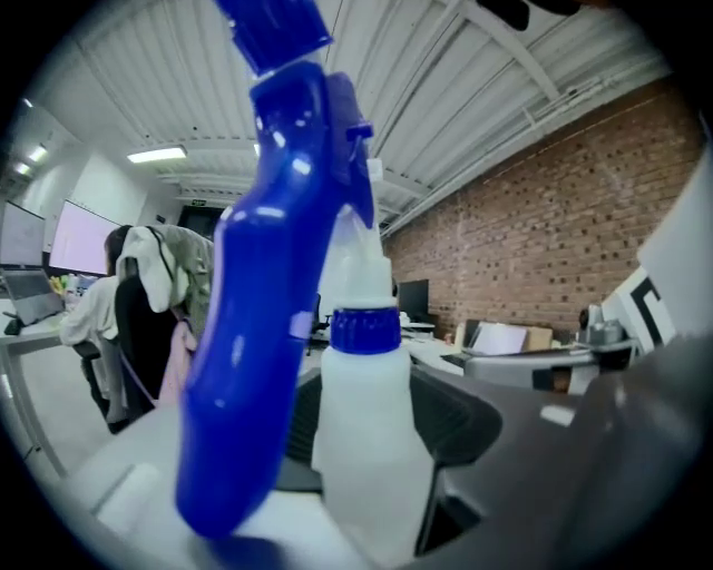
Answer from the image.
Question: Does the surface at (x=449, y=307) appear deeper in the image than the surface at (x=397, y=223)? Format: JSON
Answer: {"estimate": false}

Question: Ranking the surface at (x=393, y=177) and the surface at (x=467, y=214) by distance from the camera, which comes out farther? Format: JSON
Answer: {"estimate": "surface at (x=393, y=177)"}

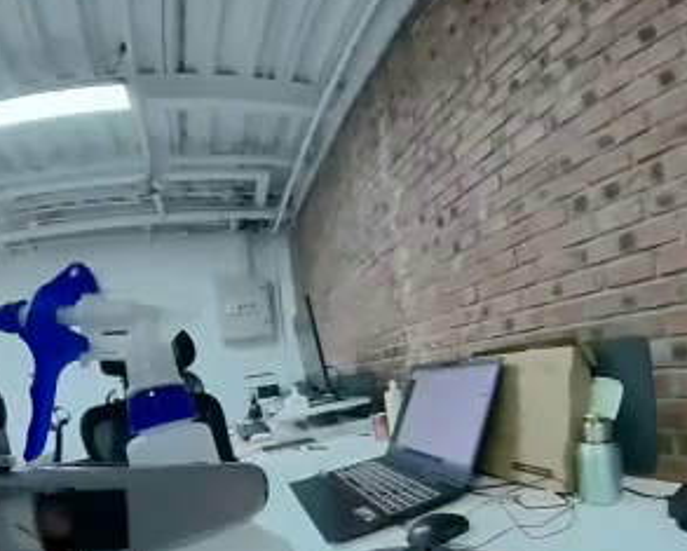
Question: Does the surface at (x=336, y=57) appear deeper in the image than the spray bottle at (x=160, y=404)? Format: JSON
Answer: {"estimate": true}

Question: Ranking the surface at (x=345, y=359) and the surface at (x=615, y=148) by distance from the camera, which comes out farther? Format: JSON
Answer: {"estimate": "surface at (x=345, y=359)"}

